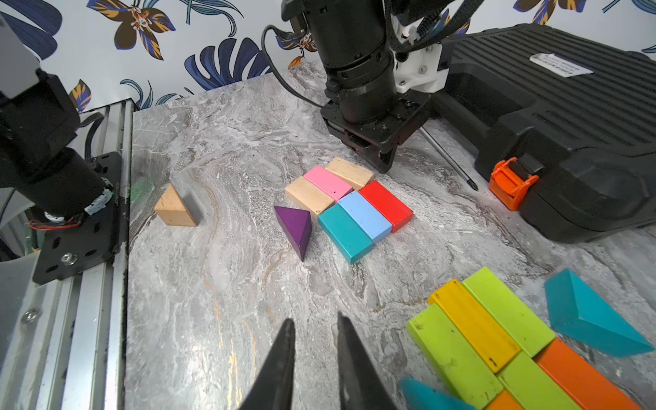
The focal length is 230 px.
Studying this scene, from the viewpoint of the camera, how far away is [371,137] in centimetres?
23.8

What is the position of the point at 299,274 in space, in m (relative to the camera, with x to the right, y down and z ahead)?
(-0.019, 0.069, 0.228)

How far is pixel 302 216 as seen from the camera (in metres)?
0.24

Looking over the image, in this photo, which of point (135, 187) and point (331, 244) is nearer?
point (331, 244)

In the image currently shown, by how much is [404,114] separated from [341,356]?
218 millimetres

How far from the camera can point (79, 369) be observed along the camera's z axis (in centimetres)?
18.5

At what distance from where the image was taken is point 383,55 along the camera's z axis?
0.21m

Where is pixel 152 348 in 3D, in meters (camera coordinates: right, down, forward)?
(-0.139, 0.117, 0.193)

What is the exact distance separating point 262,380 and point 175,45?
619 mm

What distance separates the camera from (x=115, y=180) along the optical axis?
32.2 centimetres

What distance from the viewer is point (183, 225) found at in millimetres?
274

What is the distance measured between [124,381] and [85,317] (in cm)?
7.7

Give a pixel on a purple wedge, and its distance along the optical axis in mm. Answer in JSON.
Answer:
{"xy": [296, 225], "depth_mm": 233}

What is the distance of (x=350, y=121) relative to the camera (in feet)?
0.84

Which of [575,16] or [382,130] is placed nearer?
[382,130]

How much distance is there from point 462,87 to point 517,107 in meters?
0.09

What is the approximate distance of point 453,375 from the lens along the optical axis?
0.16 m

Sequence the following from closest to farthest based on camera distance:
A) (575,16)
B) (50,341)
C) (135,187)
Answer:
(50,341) → (135,187) → (575,16)
